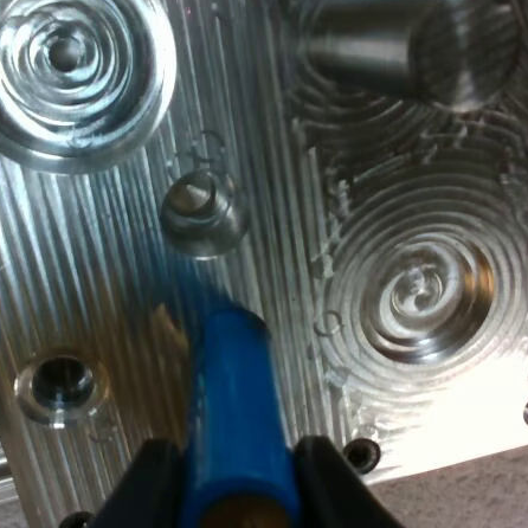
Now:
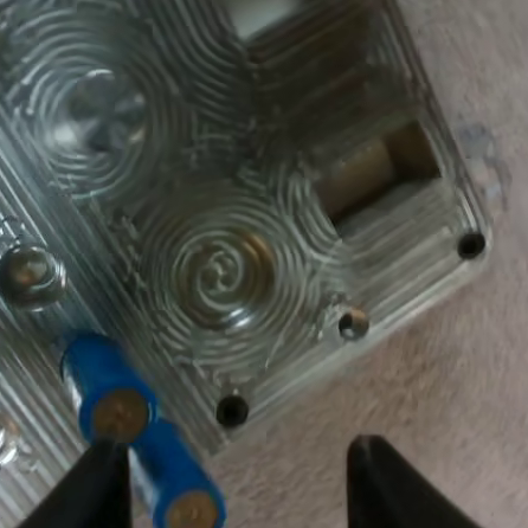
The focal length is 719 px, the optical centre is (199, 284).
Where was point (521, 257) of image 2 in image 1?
out of view
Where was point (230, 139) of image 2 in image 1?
[519, 125]
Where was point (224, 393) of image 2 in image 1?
[361, 433]
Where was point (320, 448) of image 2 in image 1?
[397, 497]
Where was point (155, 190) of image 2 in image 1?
[399, 160]
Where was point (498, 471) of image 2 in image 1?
out of view
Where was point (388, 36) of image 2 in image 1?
out of view
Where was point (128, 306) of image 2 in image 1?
[300, 291]
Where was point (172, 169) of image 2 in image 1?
[432, 142]
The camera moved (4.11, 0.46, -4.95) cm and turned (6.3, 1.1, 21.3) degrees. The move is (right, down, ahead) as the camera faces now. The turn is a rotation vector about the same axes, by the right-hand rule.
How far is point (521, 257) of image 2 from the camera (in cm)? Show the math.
In image 1: out of view, so can't triangulate
Depth by eye ≈ 30.2 cm
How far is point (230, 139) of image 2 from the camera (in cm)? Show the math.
In image 1: (519, 125)
Lens distortion: small
With the camera's turn undone = (519, 125) rotated by (-6.3, -1.1, -21.3) degrees = (432, 107)
Shift in x = 432 - 230 = 202 px
Pixels from centre = 432 - 199 = 233 px
Depth = (focal length × move right - pixels from centre × move ahead) / shift = (719 × 4.11 - 233 × (-4.95)) / 202 = (2955.09 - (-1153.35)) / 202 = 4108.44 / 202 = 20.3 cm
